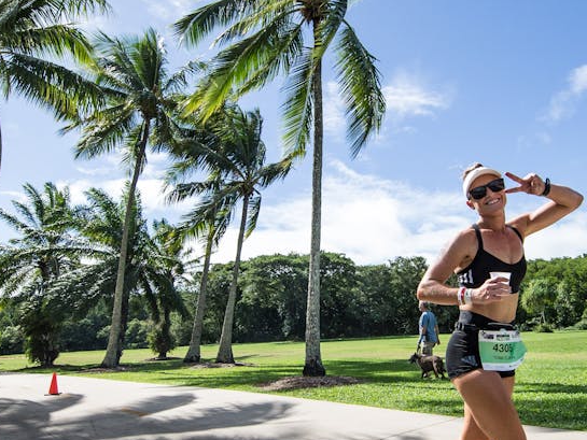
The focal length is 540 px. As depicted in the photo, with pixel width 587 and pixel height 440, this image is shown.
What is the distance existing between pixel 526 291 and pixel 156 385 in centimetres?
4466

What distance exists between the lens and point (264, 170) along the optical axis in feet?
71.2

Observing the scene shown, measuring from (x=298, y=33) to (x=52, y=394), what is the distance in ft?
34.2

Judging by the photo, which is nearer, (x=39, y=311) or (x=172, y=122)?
(x=172, y=122)

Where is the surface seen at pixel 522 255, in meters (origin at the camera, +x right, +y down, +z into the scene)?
(1.23, 0.19, 2.73)

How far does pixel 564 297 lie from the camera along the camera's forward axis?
47969 millimetres

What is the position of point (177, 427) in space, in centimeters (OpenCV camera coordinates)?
(-147, 275, 717)

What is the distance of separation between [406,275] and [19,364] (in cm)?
3730

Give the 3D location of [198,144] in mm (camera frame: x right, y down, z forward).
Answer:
(-3680, -3016, 22766)

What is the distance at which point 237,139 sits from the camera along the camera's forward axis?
2268 cm

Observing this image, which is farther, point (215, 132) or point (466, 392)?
point (215, 132)

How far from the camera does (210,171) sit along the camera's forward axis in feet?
77.2

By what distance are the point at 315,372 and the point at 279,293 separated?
43.0 m

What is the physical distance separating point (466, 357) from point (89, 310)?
28.1m

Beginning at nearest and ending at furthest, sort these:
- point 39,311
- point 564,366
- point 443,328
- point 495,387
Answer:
point 495,387 < point 564,366 < point 39,311 < point 443,328

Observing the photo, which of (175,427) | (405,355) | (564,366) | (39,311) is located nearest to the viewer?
(175,427)

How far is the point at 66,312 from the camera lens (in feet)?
89.4

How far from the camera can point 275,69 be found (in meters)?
14.3

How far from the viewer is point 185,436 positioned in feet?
21.4

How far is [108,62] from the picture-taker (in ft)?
74.1

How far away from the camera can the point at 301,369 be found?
16.6m

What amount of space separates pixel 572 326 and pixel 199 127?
4041cm

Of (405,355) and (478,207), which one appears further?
(405,355)
